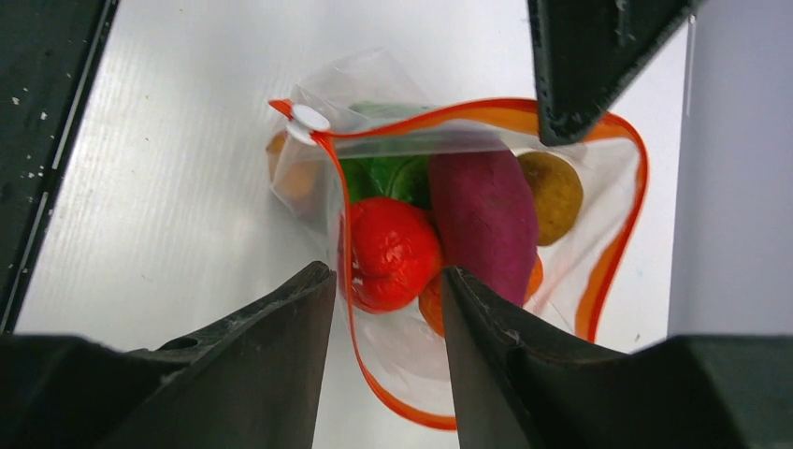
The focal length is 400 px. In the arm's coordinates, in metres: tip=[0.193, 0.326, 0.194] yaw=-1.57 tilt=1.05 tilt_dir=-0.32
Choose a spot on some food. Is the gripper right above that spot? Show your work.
Food: pixel (397, 259)
Spot straight below the gripper: (342, 269)
Error right in the image ≈ 0.022 m
Error up in the image ≈ 0.004 m
Image right, in the arm's axes = (cos(yaw), sin(yaw)) = (cos(-1.57), sin(-1.57)) = (0.001, -1.000)
Image up, in the arm's axes = (-sin(yaw), cos(yaw)) = (1.000, 0.001)
Move = error right × image right + error up × image up = 0.022 × (0.001, -1.000) + 0.004 × (1.000, 0.001) = (0.004, -0.022) m
Target = tip + move = (0.193, 0.326) + (0.004, -0.022) = (0.197, 0.304) m
Distance to move = √(0.004² + (-0.022)²) = 0.022 m
Lined up (within 0.02 m)? 0.022 ≥ 0.02, so no
